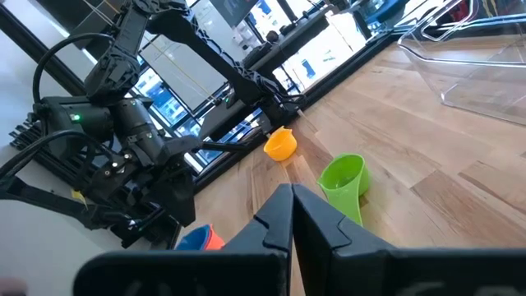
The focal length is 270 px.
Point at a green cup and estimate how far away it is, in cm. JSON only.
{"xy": [340, 193], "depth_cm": 32.7}
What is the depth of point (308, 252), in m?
0.078
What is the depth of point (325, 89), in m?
0.742
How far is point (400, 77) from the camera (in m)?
0.529
